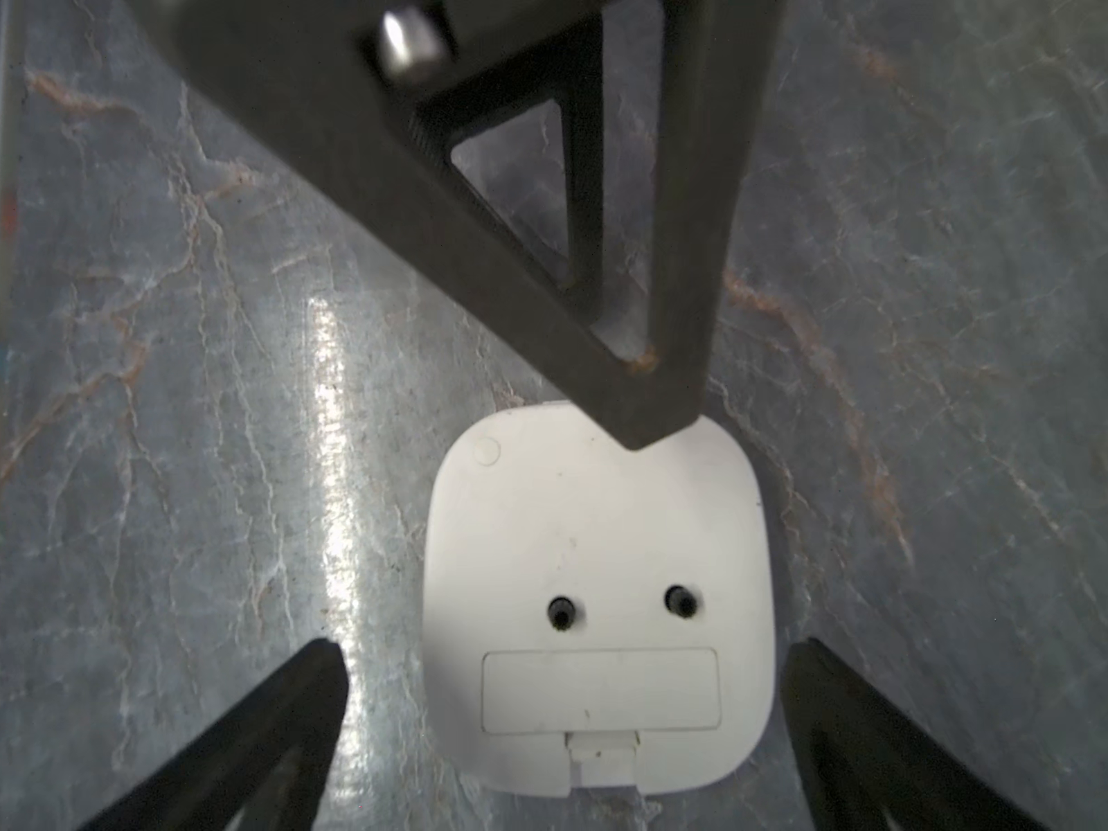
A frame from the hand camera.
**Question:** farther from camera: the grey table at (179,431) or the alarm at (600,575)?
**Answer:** grey table

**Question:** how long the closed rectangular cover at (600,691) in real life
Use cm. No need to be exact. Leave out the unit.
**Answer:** 6

